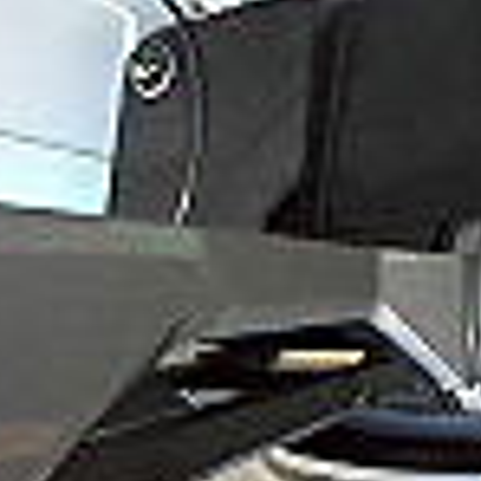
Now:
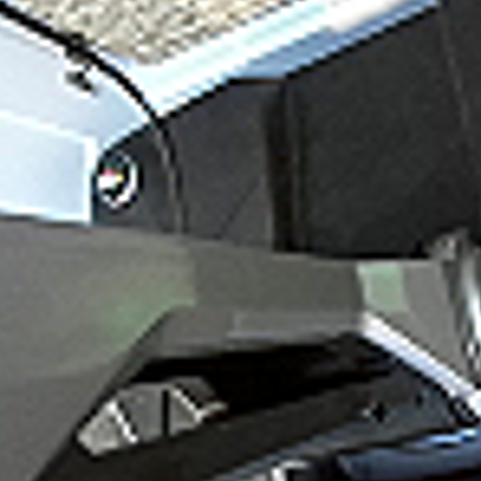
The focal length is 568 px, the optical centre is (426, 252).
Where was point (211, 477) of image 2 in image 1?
[200, 471]
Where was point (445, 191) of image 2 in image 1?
out of view
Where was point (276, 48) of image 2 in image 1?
out of view
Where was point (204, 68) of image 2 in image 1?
out of view
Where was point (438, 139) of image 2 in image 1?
out of view
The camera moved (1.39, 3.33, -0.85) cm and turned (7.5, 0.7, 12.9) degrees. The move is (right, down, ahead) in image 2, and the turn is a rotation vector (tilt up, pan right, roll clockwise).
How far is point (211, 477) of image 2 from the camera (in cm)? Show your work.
Same point in image 1: (200, 471)
Lens distortion: small
Without the rotation = (200, 471) rotated by (-7.5, -0.7, -12.9) degrees = (244, 613)
Parallax in y = 613 - 477 = 136 px
Pixels from centre = 613 - 252 = 361 px
Depth = (focal length × move down - pixels from centre × move ahead) / parallax = (568 × 3.33 - 361 × (-0.85)) / 136 = (1891.44 - (-306.85)) / 136 = 2198.29 / 136 = 16.2 cm
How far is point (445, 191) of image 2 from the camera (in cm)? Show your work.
Same point in image 1: out of view, so can't triangulate
Depth by eye ≈ 48.4 cm
